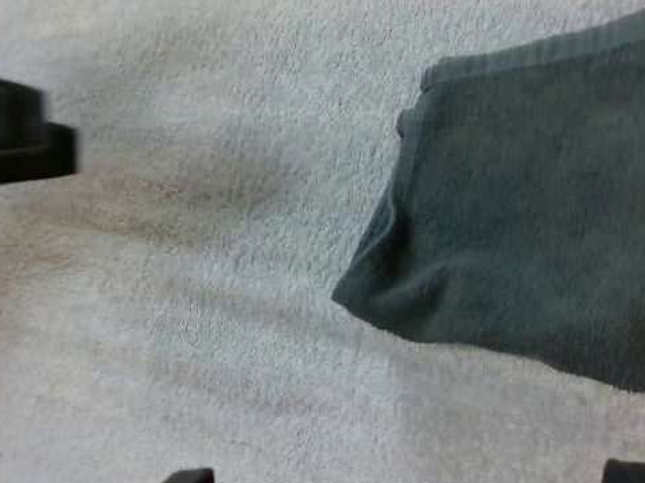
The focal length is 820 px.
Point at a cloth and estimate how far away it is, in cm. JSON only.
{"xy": [533, 230], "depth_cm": 37.0}
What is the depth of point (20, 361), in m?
0.55
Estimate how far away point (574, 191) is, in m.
0.36
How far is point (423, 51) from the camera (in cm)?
43.7
